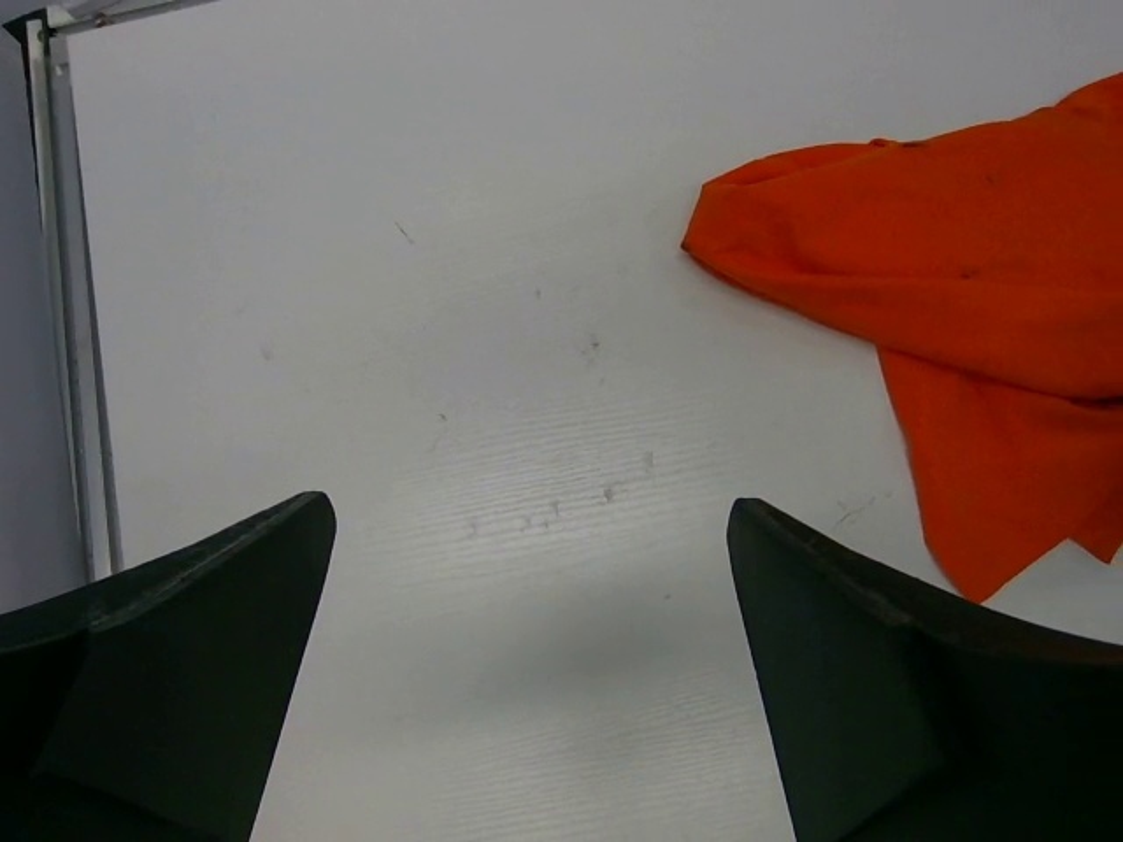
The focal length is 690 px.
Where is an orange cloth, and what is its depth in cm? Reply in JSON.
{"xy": [960, 249], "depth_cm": 35.7}
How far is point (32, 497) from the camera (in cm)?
40.5
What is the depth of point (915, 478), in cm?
36.7
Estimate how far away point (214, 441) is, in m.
0.395
